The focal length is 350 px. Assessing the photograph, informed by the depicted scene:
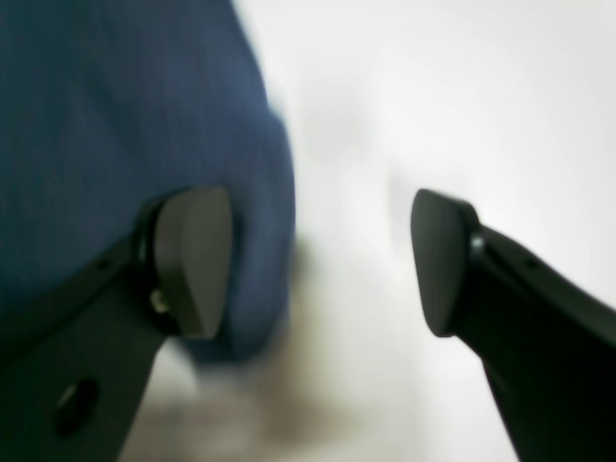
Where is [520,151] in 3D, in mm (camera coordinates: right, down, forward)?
(137, -51, 222)

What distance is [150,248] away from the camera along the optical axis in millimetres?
76

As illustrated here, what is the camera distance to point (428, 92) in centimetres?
22.6

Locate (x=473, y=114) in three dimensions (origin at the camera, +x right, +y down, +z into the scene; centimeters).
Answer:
(10.7, -7.6, 22.5)

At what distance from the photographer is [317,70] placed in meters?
0.22

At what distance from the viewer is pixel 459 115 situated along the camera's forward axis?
8.84 inches

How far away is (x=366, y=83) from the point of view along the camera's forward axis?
0.23 meters

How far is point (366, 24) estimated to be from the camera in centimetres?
23.1

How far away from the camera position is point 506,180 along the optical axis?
0.22 meters

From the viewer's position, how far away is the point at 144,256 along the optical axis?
7.5cm

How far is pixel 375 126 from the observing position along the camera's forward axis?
0.722 feet

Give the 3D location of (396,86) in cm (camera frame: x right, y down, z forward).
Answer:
(5.7, -9.3, 22.6)
